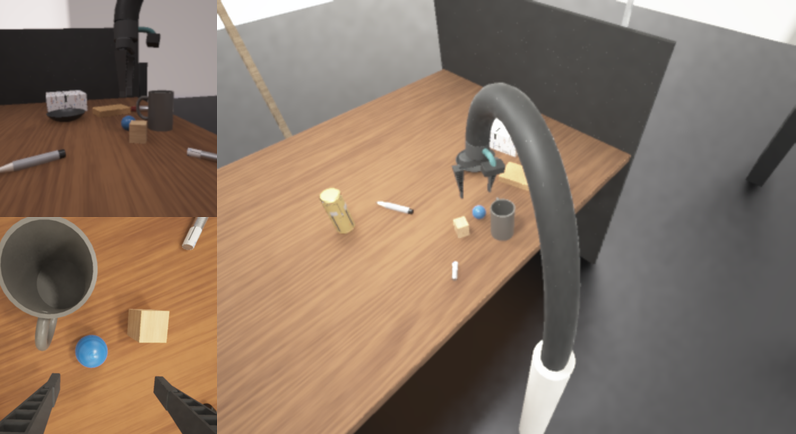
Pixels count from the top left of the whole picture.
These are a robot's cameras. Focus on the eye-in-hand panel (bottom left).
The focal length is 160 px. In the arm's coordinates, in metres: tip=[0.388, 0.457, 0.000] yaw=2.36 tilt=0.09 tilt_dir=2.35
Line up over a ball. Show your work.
Ball: at (91, 351)
Going straight down, the gripper lands at: (98, 359)
Gap right in the image ≈ -0.008 m
Gap up in the image ≈ 0.009 m
Image right, in the arm's axes = (cos(yaw), sin(yaw)) = (cos(2.36), sin(2.36)) = (-0.710, 0.704)
Image up, in the arm's axes = (-sin(yaw), cos(yaw)) = (-0.704, -0.710)
Move = gap right × image right + gap up × image up = -0.008 × (-0.710, 0.704) + 0.009 × (-0.704, -0.710) = (-0.001, -0.012) m
New position = tip + move = (0.388, 0.457) + (-0.001, -0.012) = (0.387, 0.445) m
Distance to move = √((-0.001)² + (-0.012)²) = 0.012 m
Lined up before the move (within 0.02 m)? 0.012 < 0.02, so yes
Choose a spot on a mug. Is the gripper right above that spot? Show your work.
Mug: at (46, 270)
Going straight down, the gripper lands at: (98, 359)
Gap right in the image ≈ -0.064 m
Gap up in the image ≈ 0.101 m
Image right, in the arm's axes = (cos(yaw), sin(yaw)) = (cos(2.36), sin(2.36)) = (-0.710, 0.704)
Image up, in the arm's axes = (-sin(yaw), cos(yaw)) = (-0.704, -0.710)
Move = gap right × image right + gap up × image up = -0.064 × (-0.710, 0.704) + 0.101 × (-0.704, -0.710) = (-0.026, -0.117) m
New position = tip + move = (0.388, 0.457) + (-0.026, -0.117) = (0.362, 0.340) m
Distance to move = √((-0.026)² + (-0.117)²) = 0.120 m
Lined up (within 0.02 m)? 0.120 ≥ 0.02, so no
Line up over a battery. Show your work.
Battery: at (194, 233)
Going straight down, the gripper lands at: (98, 359)
Gap right in the image ≈ 0.119 m
Gap up in the image ≈ 0.153 m
Image right, in the arm's axes = (cos(yaw), sin(yaw)) = (cos(2.36), sin(2.36)) = (-0.710, 0.704)
Image up, in the arm's axes = (-sin(yaw), cos(yaw)) = (-0.704, -0.710)
Move = gap right × image right + gap up × image up = 0.119 × (-0.710, 0.704) + 0.153 × (-0.704, -0.710) = (-0.192, -0.025) m
New position = tip + move = (0.388, 0.457) + (-0.192, -0.025) = (0.196, 0.432) m
Distance to move = √((-0.192)² + (-0.025)²) = 0.194 m
Lined up before the move (within 0.02 m)? 0.194 ≥ 0.02, so no
